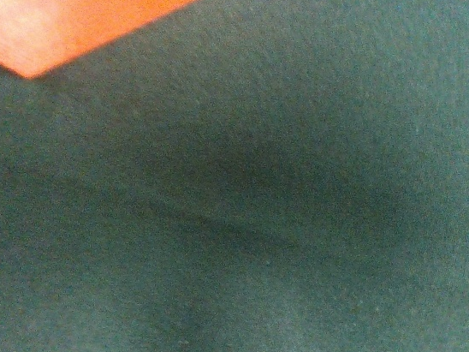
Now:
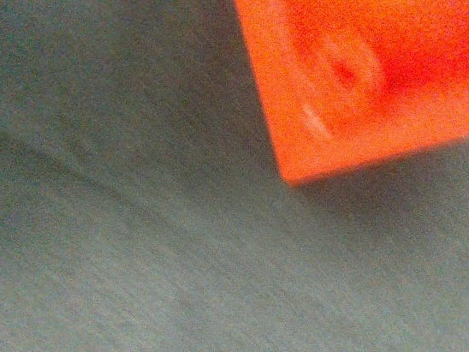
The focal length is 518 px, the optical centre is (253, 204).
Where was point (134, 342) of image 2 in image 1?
out of view
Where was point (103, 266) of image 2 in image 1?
out of view
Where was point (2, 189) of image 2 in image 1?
out of view
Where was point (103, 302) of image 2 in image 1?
out of view
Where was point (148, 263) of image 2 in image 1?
out of view
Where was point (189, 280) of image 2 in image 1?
out of view
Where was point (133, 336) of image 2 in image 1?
out of view
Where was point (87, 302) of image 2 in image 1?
out of view
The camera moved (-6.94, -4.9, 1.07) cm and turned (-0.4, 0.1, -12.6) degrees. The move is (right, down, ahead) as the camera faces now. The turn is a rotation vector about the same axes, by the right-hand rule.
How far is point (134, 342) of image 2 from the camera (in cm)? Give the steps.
Match in image 1: out of view, so can't triangulate
Depth by eye ≈ 15.2 cm
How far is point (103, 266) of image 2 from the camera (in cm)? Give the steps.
Match in image 1: out of view, so can't triangulate
Depth by eye ≈ 15.1 cm
